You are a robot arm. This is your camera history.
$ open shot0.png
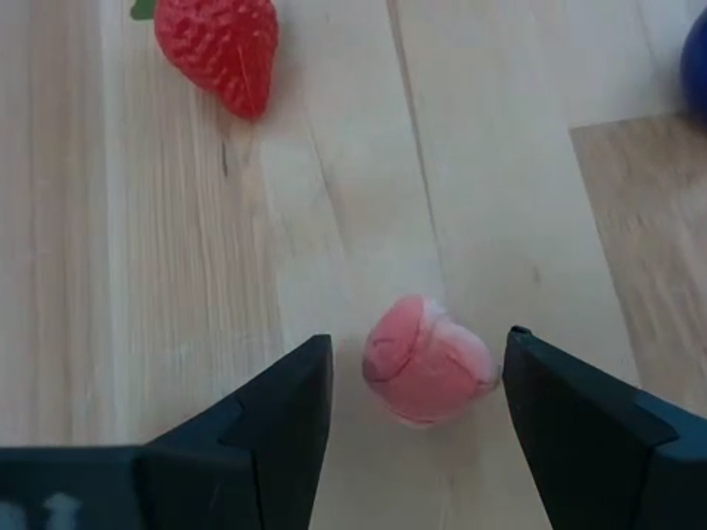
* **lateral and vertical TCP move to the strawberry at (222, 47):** left 5 centimeters and up 7 centimeters
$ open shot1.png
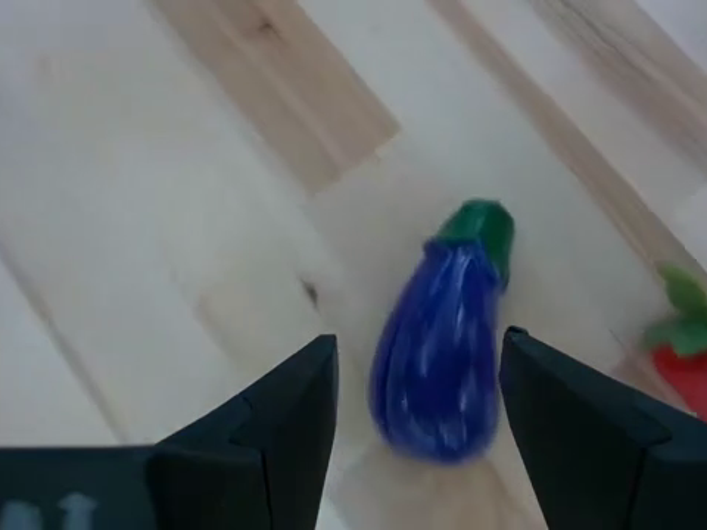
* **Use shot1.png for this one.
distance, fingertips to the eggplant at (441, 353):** 1 centimeter
